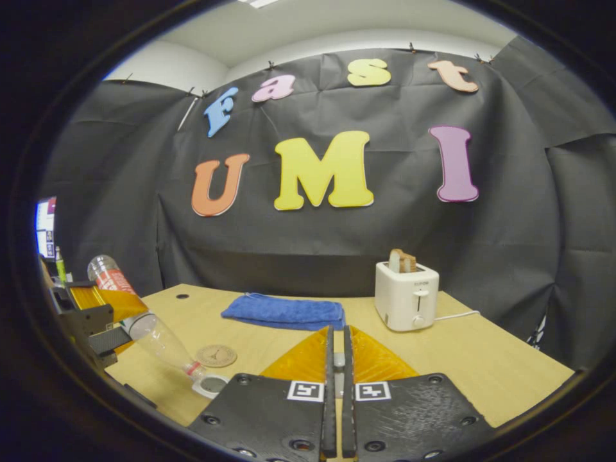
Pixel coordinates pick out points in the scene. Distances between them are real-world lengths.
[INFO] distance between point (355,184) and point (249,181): 43.0 cm
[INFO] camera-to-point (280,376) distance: 7.4 cm
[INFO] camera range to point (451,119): 49.3 cm
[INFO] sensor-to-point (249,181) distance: 80.3 cm
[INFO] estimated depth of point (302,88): 76.6 cm
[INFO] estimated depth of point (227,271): 81.4 cm
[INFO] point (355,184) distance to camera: 65.3 cm
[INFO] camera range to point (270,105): 80.3 cm
